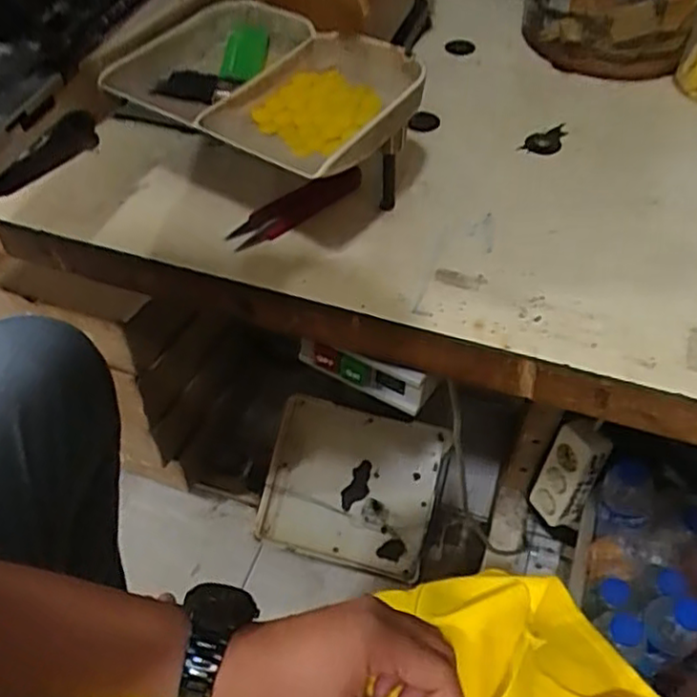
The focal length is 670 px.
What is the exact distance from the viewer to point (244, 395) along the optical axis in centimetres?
119.1

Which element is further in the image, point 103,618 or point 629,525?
point 629,525

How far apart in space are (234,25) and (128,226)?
145 millimetres

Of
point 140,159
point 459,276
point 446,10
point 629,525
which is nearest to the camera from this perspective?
point 459,276

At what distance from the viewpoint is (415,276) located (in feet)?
1.347

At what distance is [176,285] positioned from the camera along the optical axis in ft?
1.410

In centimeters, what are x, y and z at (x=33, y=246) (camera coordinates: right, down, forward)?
(-21.6, -7.0, 46.2)

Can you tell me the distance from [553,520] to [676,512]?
0.526ft

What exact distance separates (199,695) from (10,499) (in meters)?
0.226

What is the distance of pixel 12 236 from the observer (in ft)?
1.513

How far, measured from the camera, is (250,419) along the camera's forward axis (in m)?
1.185

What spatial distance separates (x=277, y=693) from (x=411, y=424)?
671mm

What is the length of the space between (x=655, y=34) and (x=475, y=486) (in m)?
0.725

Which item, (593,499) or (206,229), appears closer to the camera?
(206,229)

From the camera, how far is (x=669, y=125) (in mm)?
509

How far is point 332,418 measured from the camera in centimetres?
104.3

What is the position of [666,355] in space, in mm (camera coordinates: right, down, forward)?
(175, 4, 370)

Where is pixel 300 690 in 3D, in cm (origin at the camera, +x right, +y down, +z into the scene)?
(-2.6, 18.4, 36.0)

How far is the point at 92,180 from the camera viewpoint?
469 mm

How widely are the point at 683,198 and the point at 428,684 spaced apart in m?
0.350

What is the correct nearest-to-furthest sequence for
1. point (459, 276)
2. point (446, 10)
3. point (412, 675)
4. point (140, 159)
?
point (412, 675)
point (459, 276)
point (140, 159)
point (446, 10)

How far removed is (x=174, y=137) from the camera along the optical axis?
503mm

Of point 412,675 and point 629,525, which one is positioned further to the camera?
point 629,525
